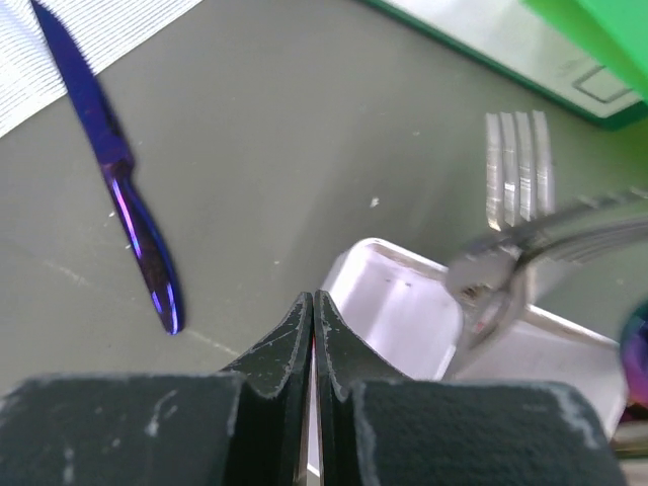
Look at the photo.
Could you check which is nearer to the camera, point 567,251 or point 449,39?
Point 567,251
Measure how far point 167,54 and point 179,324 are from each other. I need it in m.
~0.163 meters
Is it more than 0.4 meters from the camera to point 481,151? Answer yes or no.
No
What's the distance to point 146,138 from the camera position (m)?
~0.235 meters
